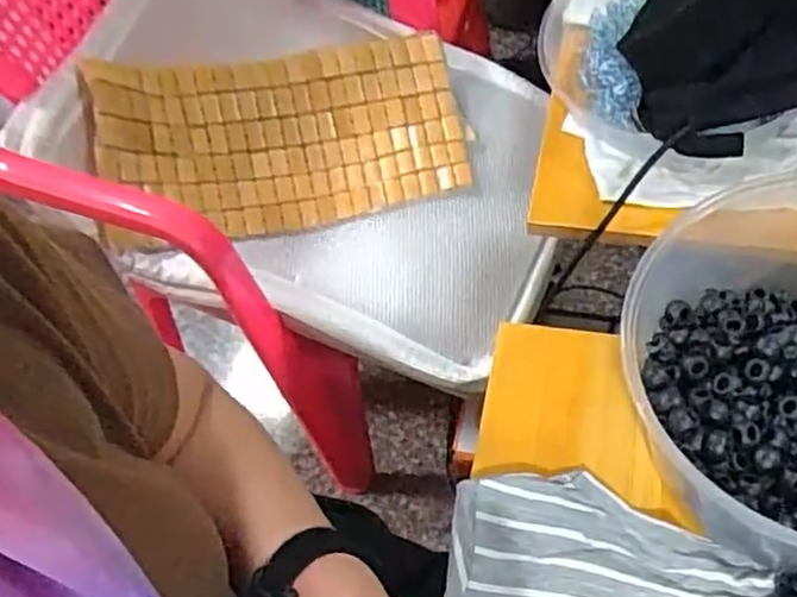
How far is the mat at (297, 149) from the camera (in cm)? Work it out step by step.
Edge pixels: (91, 158), (465, 127)
Physical span: about 38.3 cm
Span in pixels = sqrt((465 - 91)^2 + (158 - 127)^2) = 375 px
Focal length: about 790 px
Distance from the camera = focal length * physical span / span in pixels = 790 * 38.3 / 375 = 80.7 cm
